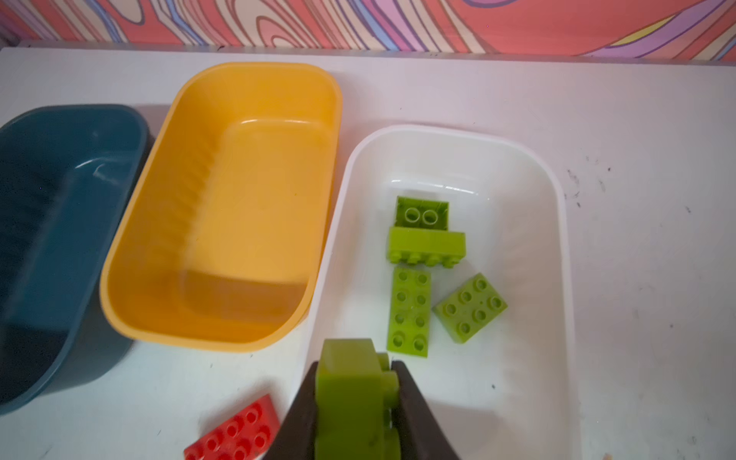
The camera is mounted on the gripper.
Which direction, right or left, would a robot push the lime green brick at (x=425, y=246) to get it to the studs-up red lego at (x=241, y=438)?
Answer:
Left
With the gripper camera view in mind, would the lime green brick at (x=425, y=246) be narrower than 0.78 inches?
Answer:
Nope
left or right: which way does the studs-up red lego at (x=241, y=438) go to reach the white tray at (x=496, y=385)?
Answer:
Right
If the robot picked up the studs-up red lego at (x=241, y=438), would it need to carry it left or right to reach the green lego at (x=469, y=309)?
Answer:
Right
